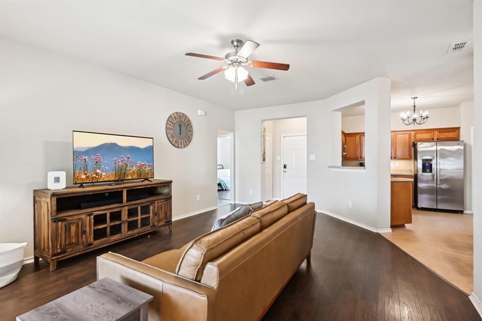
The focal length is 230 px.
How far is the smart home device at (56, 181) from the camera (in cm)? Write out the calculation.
Endpoints: (47, 180), (66, 180)
True size ≈ 25.2 cm
Apparent size = 66 - 47 = 19 px
Depth = focal length · true size / apparent size = 230 · 25.2 / 19 = 305.1 cm
